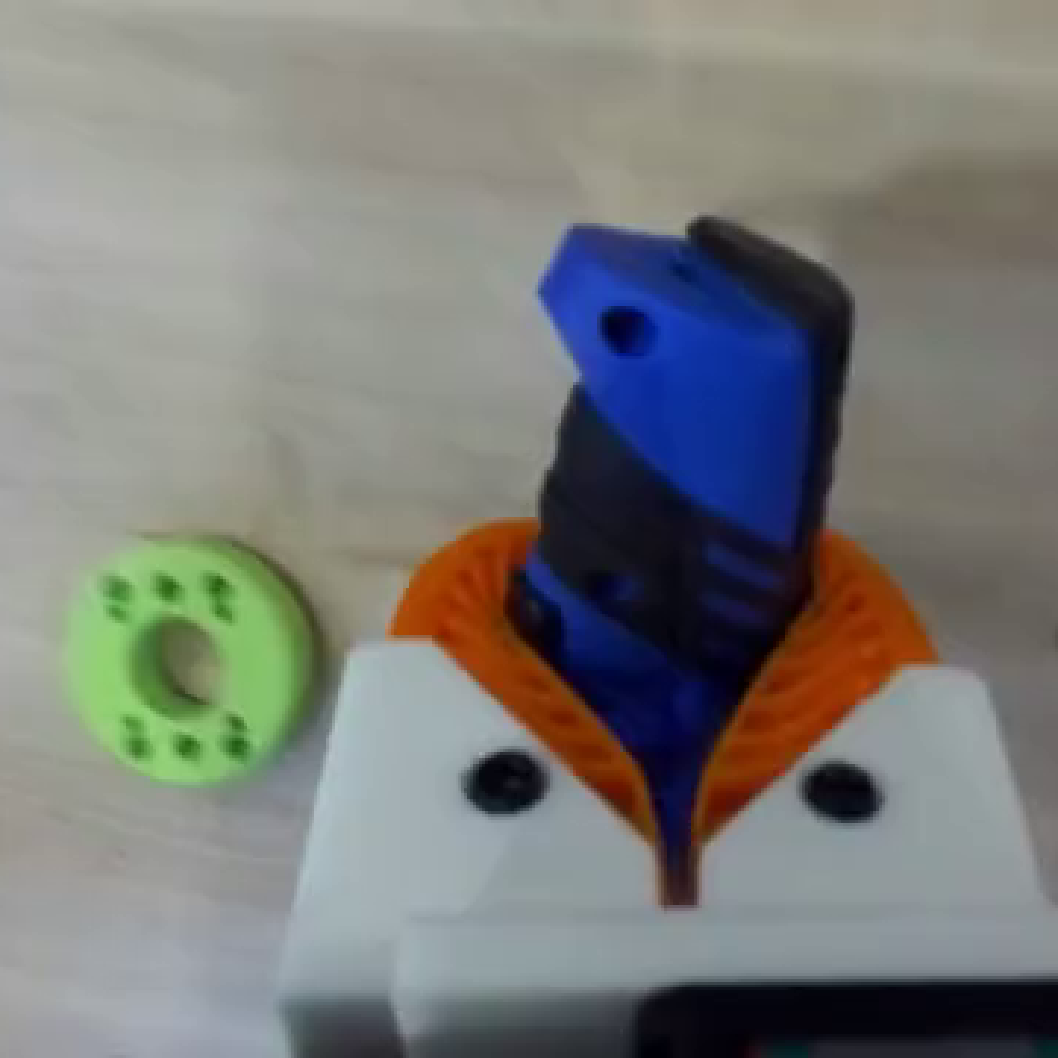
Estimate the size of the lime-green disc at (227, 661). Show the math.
Real span ≈ 9.1 cm
Edge pixels: (66, 661), (315, 661)
Span in the image = 315 - 66 = 249 px
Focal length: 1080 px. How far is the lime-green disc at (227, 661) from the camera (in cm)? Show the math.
Distance from the camera = focal length · real span / span in the image = 1080 · 9.1 / 249 = 39.5 cm
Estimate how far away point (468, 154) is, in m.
0.37
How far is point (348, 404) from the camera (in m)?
0.39
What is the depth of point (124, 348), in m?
0.39
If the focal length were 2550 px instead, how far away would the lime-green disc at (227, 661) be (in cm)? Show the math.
Distance from the camera = focal length · real span / span in the image = 2550 · 9.1 / 249 = 93.2 cm
